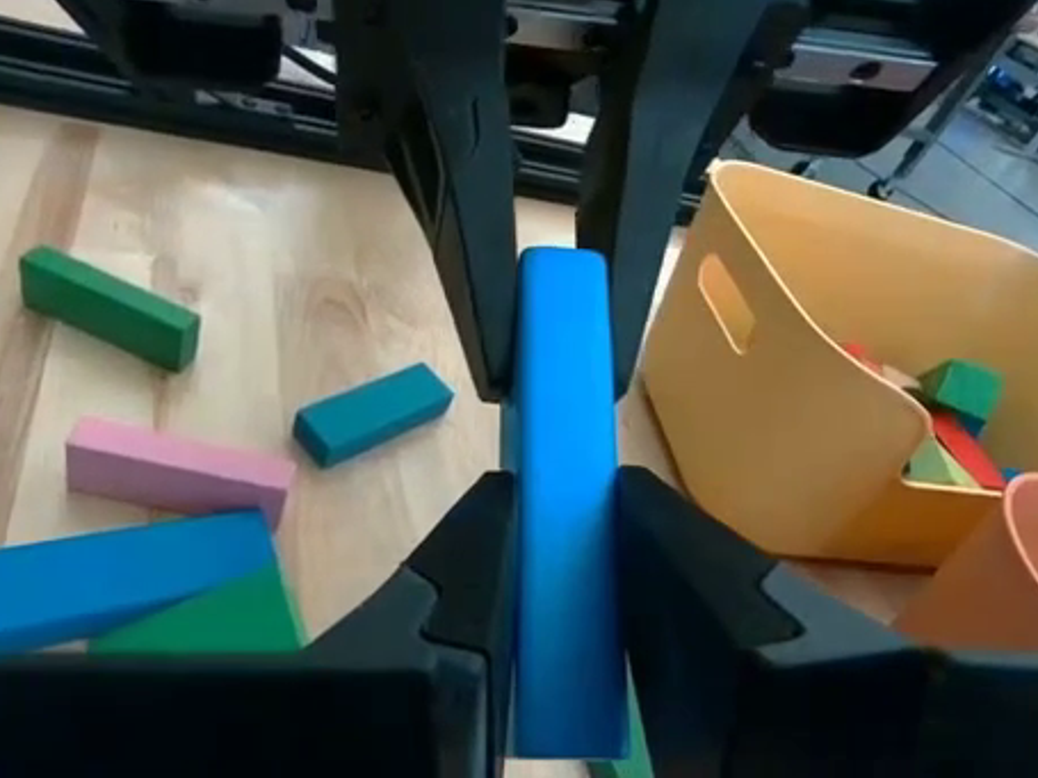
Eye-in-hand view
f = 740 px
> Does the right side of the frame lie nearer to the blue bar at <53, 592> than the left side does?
no
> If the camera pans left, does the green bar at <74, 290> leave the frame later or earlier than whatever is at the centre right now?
later
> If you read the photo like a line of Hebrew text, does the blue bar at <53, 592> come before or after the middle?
after
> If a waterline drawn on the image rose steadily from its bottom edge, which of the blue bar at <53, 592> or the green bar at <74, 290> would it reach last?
the green bar
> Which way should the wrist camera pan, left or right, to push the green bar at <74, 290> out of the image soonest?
right
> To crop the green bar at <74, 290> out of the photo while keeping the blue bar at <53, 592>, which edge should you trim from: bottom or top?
top
